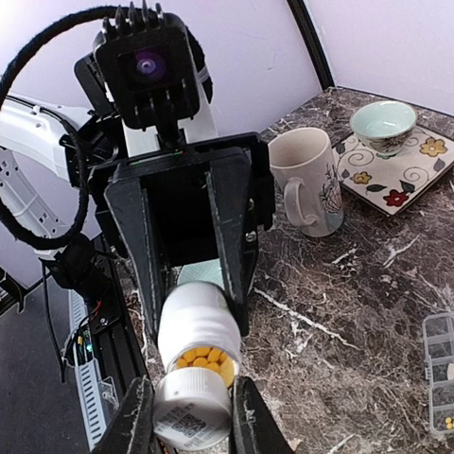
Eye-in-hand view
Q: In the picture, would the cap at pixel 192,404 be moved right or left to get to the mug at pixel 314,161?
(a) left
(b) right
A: (b) right
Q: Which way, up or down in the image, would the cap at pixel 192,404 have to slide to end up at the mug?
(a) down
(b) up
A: (b) up
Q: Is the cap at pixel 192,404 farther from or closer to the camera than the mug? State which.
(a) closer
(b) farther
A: (a) closer
